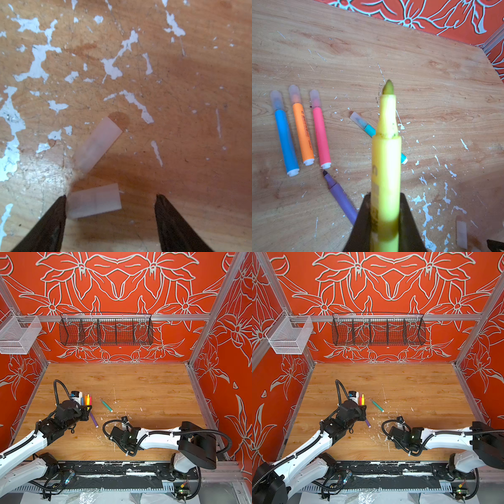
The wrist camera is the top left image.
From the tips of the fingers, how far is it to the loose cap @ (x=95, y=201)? about 1.0 cm
